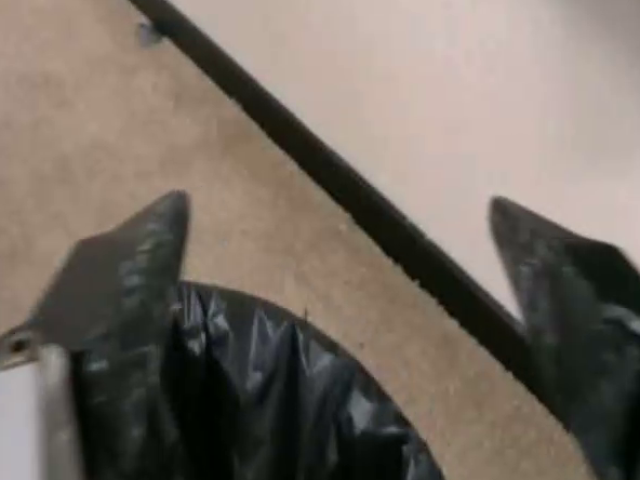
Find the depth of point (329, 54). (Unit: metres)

0.642 metres

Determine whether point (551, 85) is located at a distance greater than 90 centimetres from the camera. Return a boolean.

false

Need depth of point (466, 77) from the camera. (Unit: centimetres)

51.3 centimetres

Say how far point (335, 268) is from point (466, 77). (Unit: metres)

0.250 metres

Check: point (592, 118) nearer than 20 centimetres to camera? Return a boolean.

false

